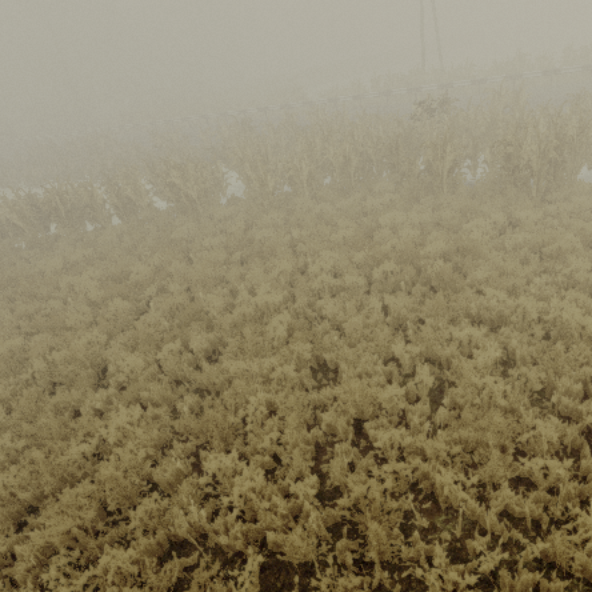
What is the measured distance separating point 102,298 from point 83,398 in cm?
420

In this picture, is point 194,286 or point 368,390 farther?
point 194,286

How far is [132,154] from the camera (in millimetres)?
27531

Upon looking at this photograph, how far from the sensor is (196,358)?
824cm

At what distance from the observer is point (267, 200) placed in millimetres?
14628

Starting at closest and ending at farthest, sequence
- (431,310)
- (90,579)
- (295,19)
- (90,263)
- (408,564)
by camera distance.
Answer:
1. (408,564)
2. (90,579)
3. (431,310)
4. (90,263)
5. (295,19)

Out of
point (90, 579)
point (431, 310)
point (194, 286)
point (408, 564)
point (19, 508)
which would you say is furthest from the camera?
point (194, 286)

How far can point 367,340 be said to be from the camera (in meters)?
7.36

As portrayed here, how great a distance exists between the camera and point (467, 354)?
6385mm

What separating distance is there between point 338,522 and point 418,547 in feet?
3.39

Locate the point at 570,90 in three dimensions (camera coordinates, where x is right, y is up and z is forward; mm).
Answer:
(14061, 10423, 21617)

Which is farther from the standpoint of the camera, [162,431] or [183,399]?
[183,399]

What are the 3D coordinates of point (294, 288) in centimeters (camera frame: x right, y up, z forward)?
(1, 11, 936)

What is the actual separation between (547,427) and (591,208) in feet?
26.4

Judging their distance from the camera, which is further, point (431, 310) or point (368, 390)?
point (431, 310)

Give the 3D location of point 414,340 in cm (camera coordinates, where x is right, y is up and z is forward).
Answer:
(196, -75, 680)

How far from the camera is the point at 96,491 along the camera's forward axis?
5660 millimetres

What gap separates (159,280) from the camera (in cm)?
1134

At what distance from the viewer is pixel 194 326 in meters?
8.93

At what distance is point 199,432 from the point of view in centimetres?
579
